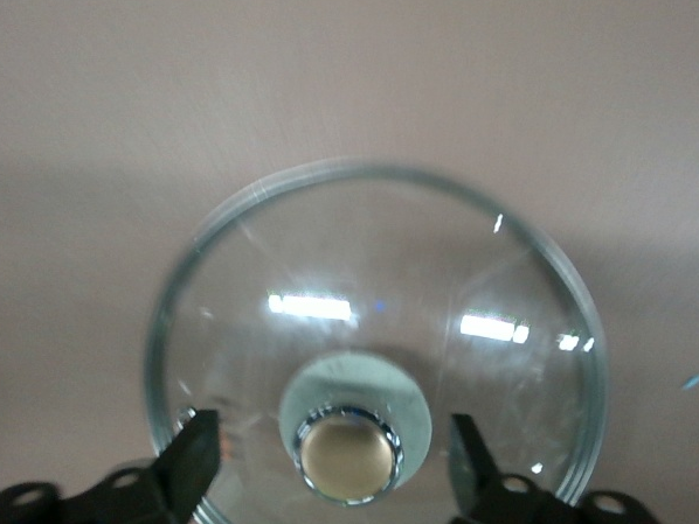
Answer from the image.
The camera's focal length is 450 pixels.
Q: Where along the depth axis is the spot at [288, 377], counting from the camera?
A: About 0.246 m
Q: Estimate, in the real 3D scene, the distance from the spot at [426, 177] to the lid at [372, 269]. (Use null if it's out of view.)
A: About 0.053 m
Q: What's the distance to the spot at [407, 61] from the camera position?
A: About 0.222 m
